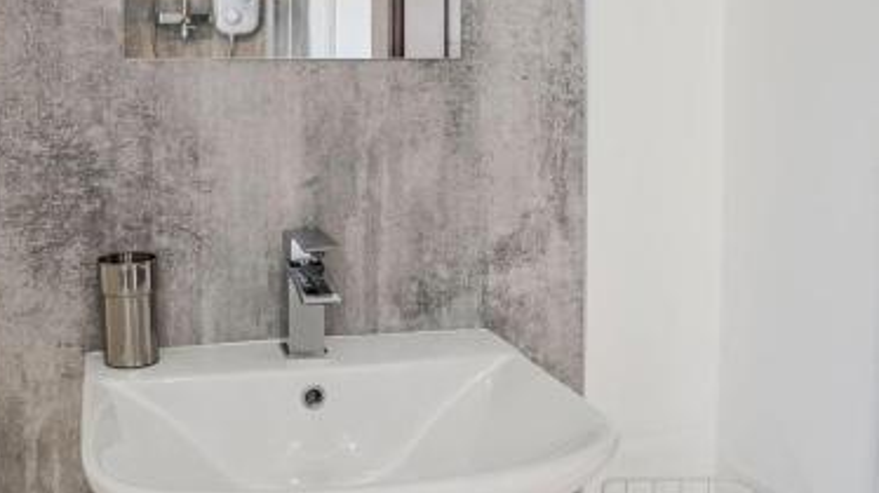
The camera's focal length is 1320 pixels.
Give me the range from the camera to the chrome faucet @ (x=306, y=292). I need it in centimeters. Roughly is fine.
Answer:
Approximately 138 centimeters
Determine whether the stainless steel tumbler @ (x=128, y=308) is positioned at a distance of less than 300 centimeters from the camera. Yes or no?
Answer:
Yes
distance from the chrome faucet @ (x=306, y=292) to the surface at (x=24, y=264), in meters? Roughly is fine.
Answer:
Approximately 0.31 meters
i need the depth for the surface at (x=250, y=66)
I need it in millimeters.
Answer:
Approximately 1476 millimeters
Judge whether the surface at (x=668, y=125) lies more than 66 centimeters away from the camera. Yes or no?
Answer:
Yes
